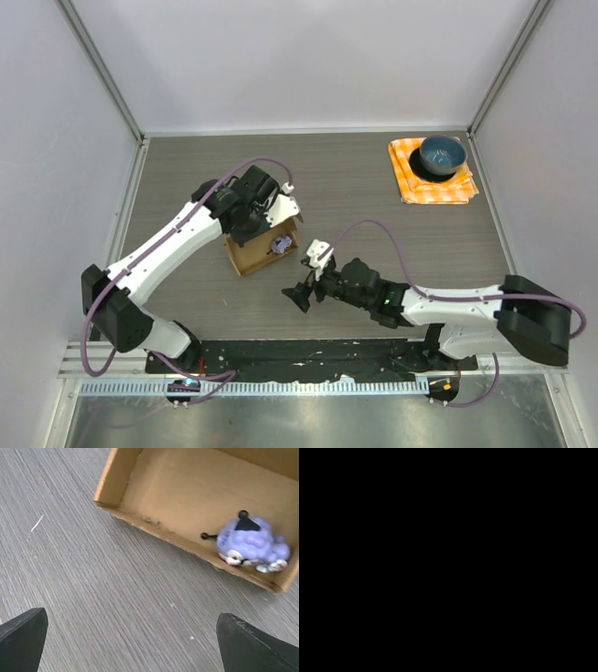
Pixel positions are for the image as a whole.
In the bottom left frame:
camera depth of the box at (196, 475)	0.293 metres.
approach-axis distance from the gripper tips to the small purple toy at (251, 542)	0.095 metres.
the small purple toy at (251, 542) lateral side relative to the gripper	Right.
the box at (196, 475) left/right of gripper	Right.
